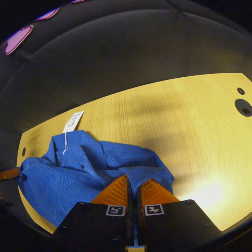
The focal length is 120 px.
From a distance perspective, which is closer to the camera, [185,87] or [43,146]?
[185,87]

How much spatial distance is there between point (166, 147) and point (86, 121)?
0.689ft

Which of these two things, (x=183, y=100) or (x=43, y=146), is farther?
(x=43, y=146)

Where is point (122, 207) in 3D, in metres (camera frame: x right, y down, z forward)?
(-0.003, 0.065, 0.060)

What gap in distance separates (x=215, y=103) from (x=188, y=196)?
0.219 metres

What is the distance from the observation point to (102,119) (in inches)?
10.58

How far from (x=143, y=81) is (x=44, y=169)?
36.5cm

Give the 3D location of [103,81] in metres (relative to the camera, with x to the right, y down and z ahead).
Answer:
(-0.059, -0.127, 0.261)

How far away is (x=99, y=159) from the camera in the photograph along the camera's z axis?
195 millimetres

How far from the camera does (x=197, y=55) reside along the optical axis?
175 millimetres

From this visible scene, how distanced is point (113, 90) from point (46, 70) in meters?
0.198

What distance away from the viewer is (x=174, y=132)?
189 mm

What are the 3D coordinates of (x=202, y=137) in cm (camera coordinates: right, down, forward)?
(13.3, 2.2, 16.2)

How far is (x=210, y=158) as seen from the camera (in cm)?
13.7

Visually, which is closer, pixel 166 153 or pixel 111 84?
pixel 166 153

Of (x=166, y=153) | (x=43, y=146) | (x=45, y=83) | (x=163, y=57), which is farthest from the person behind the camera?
(x=43, y=146)

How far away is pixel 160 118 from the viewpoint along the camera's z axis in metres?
0.213

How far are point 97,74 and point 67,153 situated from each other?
0.712ft

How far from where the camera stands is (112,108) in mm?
277

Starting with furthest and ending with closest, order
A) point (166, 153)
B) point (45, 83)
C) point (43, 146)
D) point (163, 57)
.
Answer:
1. point (43, 146)
2. point (45, 83)
3. point (163, 57)
4. point (166, 153)

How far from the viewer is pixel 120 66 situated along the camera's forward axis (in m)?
0.223

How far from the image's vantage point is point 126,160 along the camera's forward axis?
0.586 feet

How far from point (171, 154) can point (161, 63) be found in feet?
0.735
